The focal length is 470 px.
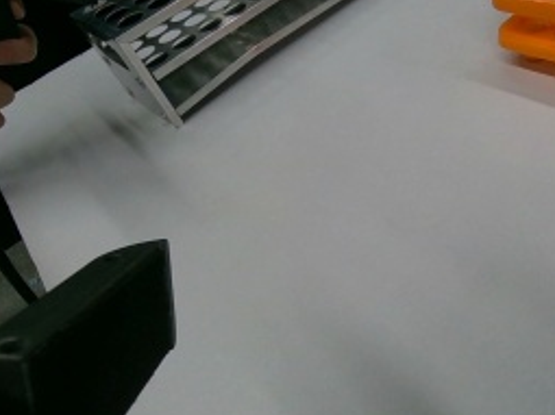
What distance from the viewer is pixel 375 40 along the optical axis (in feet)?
1.127

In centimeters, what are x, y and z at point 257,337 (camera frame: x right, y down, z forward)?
(-0.8, 5.7, 20.9)

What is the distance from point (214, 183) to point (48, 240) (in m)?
0.116

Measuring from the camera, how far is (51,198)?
362mm

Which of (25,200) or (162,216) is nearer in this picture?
(162,216)

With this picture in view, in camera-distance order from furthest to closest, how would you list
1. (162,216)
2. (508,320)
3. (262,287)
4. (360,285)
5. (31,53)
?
(31,53), (162,216), (262,287), (360,285), (508,320)

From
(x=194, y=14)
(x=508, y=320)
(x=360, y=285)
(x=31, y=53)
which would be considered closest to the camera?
(x=508, y=320)

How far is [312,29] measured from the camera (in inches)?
15.48

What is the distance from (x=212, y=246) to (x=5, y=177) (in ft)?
0.783

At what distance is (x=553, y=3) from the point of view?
213mm

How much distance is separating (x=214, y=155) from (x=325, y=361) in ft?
0.571

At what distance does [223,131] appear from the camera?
337 millimetres

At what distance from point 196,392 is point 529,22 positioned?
0.256 m

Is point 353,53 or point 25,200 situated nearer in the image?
point 353,53

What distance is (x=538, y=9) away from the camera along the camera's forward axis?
0.723 ft

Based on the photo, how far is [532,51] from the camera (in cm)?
23.9

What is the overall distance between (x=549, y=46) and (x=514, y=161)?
0.227 feet

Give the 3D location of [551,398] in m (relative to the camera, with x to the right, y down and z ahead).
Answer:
(0.091, 0.064, 0.143)

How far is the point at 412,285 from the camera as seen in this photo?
0.194 m

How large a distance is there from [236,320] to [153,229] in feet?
0.319

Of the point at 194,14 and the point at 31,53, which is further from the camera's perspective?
the point at 194,14

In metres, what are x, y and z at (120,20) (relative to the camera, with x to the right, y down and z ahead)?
(-0.102, -0.124, 0.334)

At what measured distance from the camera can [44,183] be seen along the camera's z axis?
380 millimetres
